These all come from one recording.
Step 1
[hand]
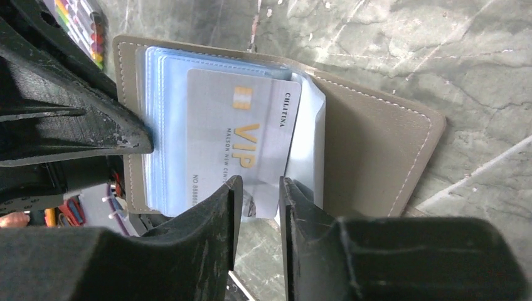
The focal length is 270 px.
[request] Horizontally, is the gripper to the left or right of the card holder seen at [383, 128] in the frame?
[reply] Left.
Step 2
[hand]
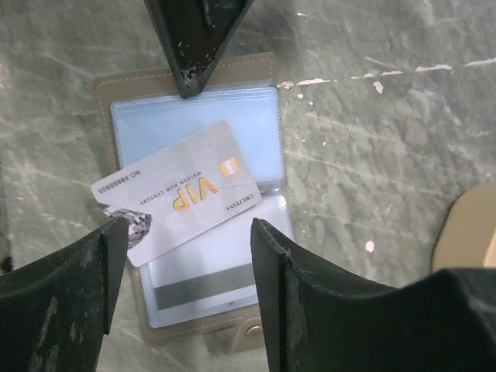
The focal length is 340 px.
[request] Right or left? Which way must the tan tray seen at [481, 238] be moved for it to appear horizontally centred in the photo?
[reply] Left.
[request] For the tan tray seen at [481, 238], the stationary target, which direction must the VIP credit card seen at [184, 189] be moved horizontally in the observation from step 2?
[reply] Right.
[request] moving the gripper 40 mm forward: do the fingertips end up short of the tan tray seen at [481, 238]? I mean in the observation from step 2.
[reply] No.
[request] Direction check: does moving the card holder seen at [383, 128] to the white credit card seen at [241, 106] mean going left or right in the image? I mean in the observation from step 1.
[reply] Left.
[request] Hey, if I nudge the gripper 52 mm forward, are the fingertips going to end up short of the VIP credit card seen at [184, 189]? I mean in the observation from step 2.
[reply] No.
